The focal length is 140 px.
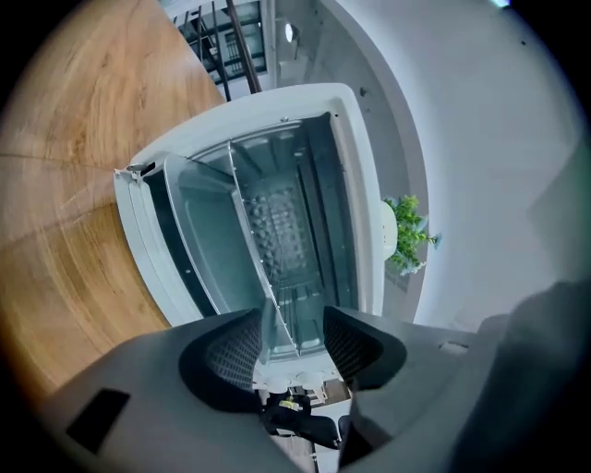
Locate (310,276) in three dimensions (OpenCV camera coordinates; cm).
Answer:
(4.9, 11.8, 41.3)

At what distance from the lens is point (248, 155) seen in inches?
6.60

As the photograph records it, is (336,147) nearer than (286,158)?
Yes

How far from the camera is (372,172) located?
4.47 inches

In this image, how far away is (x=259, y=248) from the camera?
38.7 centimetres

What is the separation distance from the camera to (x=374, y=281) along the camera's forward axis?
0.147 meters

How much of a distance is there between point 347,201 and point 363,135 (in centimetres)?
6.6

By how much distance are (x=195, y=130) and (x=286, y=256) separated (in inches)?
13.72

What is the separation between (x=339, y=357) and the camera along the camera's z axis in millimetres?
73

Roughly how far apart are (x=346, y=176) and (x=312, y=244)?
27.8cm

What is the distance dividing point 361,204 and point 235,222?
0.783 ft

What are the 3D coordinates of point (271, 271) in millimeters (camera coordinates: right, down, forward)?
(-68, 100, 409)

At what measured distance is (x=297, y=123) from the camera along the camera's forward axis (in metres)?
0.117

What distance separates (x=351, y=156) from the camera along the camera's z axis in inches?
4.61

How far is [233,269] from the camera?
0.705 feet

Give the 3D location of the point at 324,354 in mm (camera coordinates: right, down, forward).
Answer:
(50, 194, 190)

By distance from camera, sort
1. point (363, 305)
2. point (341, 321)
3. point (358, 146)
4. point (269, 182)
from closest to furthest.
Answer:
1. point (341, 321)
2. point (358, 146)
3. point (363, 305)
4. point (269, 182)

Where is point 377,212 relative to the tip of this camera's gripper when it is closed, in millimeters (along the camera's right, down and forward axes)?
(73, -78, 14)

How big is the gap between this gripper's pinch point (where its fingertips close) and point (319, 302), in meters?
0.231

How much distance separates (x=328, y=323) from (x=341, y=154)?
15.0cm

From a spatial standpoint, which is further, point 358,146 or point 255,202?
point 255,202

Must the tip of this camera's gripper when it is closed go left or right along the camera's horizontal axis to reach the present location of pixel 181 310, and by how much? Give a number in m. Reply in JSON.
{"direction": "left", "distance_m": 0.143}

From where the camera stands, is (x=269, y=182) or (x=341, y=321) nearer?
(x=341, y=321)

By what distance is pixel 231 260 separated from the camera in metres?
0.218

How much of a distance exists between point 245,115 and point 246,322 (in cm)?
17.1

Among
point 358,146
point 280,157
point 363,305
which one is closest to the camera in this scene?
point 358,146

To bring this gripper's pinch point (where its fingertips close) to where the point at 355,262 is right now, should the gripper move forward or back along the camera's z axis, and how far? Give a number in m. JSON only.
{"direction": "forward", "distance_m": 0.043}
